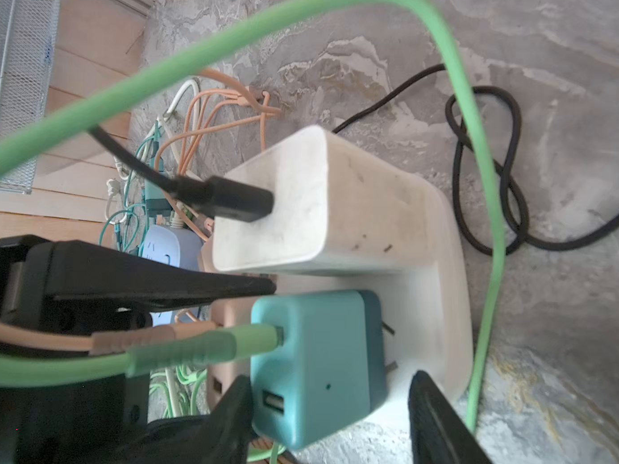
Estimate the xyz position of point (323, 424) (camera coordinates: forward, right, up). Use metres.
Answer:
(0.090, 0.004, -0.053)

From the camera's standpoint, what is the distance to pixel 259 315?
0.099m

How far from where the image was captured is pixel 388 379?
11.4 cm

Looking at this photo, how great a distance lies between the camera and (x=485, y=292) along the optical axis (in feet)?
0.387

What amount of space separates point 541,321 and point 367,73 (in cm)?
14.4

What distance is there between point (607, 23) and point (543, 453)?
0.458 ft

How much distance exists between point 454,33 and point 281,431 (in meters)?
0.167

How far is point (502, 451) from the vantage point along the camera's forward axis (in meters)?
0.111

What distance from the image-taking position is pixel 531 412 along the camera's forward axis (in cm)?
10.5

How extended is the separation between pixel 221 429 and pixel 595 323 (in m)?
0.117

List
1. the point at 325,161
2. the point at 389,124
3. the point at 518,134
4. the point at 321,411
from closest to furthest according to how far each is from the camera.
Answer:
the point at 325,161 → the point at 321,411 → the point at 518,134 → the point at 389,124

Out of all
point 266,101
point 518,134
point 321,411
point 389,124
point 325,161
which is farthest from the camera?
point 266,101

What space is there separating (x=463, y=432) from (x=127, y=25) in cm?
85.0

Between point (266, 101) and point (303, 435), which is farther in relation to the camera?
point (266, 101)

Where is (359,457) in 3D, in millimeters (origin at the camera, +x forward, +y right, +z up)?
(156, 26, -108)

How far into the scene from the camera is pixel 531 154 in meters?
0.109

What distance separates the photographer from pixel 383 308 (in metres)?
0.117

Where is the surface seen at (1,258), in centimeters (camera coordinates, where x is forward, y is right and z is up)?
(11.8, -11.4, -0.9)

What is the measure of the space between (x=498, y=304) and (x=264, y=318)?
9.0cm

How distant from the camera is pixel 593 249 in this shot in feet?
0.311

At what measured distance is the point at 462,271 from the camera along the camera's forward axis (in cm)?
11.8

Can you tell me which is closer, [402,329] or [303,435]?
[303,435]
